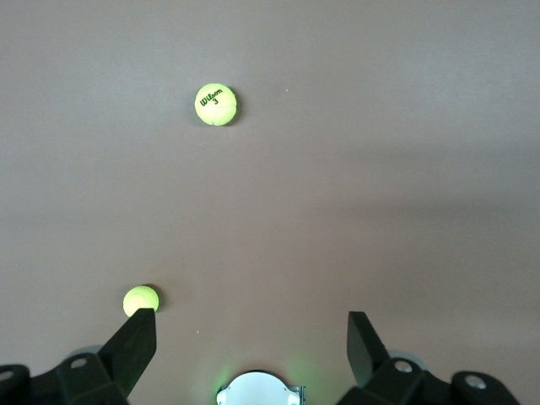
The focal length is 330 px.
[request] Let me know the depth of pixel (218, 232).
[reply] 25.5 inches
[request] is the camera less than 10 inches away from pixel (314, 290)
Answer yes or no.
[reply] no
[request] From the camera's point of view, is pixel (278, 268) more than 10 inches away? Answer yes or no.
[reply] yes
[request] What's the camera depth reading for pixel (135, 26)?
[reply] 21.8 inches
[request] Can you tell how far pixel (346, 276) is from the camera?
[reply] 26.0 inches
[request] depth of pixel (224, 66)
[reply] 22.3 inches
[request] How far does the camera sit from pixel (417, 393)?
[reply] 3.8 inches
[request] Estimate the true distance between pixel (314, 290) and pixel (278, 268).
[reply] 3.5 inches
